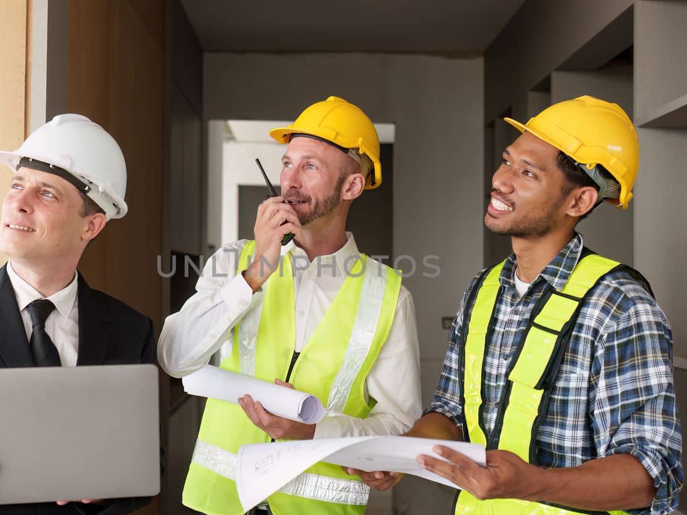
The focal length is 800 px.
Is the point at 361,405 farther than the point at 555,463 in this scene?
Yes

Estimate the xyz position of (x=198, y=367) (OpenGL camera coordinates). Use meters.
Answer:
(-0.35, -0.27, -1.94)

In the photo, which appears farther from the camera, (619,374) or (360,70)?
(360,70)

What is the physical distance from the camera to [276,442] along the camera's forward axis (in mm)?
1497

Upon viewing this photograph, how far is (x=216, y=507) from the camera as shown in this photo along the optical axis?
198 centimetres

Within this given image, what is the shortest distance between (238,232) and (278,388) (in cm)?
916

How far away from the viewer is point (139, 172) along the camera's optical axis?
3555 millimetres

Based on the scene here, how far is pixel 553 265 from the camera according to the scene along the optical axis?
181cm

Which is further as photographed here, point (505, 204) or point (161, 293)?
point (161, 293)

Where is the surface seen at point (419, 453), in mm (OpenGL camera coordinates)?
(129, -334, -1373)

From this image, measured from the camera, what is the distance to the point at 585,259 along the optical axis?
1811mm

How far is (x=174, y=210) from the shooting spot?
4.49 m

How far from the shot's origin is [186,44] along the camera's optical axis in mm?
4887

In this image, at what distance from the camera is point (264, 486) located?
1.42 m

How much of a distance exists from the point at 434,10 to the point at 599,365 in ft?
12.5

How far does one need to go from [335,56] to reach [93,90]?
3.37m

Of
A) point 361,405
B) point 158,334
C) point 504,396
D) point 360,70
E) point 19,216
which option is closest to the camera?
point 19,216

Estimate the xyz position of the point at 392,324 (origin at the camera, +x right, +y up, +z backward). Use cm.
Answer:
(13, -18, -213)

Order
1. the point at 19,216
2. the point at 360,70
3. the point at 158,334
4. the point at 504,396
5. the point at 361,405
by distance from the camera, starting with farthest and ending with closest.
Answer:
the point at 360,70 > the point at 158,334 > the point at 361,405 > the point at 504,396 > the point at 19,216

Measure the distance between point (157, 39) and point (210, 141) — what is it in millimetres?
1933

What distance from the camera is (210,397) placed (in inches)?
78.5

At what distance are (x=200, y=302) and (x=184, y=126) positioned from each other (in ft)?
10.4

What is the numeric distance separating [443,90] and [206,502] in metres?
4.54
